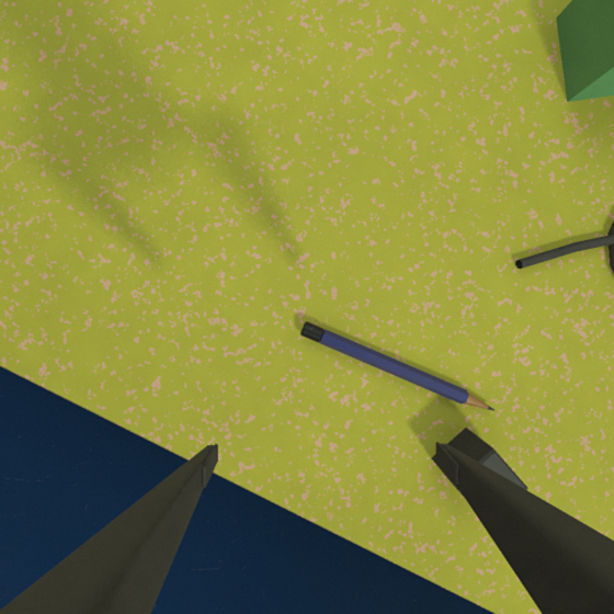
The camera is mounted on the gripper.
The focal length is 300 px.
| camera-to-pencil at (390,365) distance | 0.200 m |
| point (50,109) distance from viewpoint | 0.202 m |
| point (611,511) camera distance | 0.216 m |
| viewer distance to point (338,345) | 0.199 m |
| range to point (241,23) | 0.204 m |
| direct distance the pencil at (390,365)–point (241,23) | 0.253 m |
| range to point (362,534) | 0.212 m |
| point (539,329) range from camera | 0.212 m |
